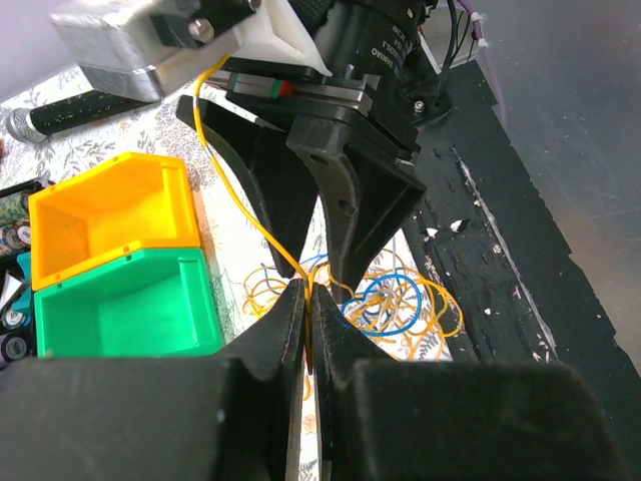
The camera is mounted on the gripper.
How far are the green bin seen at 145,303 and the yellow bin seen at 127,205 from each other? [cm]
13.6 cm or so.
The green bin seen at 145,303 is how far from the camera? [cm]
The depth is 47.5 cm.
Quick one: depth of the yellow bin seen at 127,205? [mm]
517 mm from the camera.
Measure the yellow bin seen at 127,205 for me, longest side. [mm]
185 mm.
